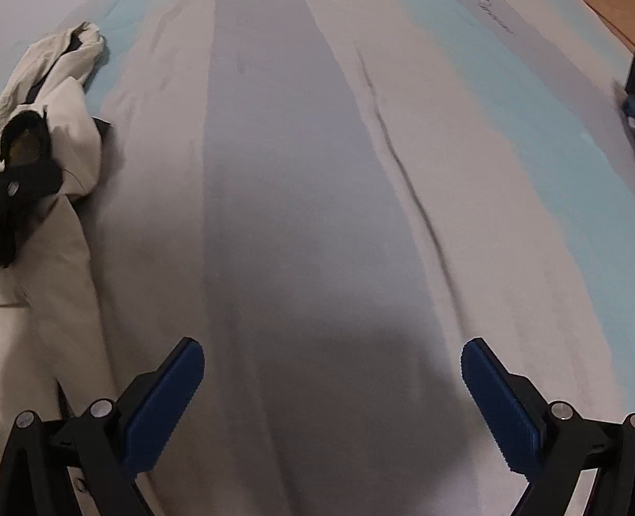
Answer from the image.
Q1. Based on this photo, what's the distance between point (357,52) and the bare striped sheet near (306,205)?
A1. ~0.22 meters

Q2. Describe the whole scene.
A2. A robot gripper with two blue-padded black fingers is held open over a cloth-covered surface. The area between the fingers is empty, with a crumpled beige fabric item with black parts along the left side. Part of a dark object and a brownish patch show at the right edge near the top.

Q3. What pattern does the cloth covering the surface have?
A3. Wide stripes in grey, pale beige and light blue

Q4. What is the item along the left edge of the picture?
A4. It is a crumpled beige fabric item, possibly a garment or bag, with black parts on it.

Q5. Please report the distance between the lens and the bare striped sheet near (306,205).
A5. ~0.23 meters

